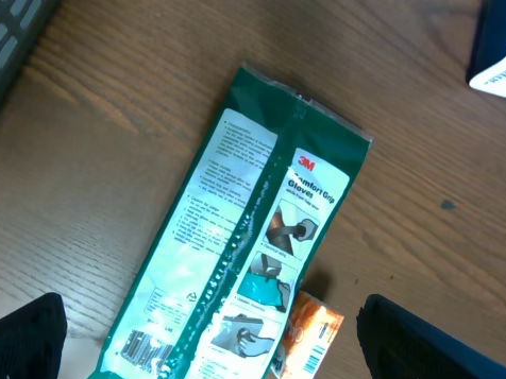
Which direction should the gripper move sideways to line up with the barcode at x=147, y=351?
Left.
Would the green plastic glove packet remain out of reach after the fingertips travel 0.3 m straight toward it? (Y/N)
N.
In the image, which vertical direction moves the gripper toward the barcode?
Down.
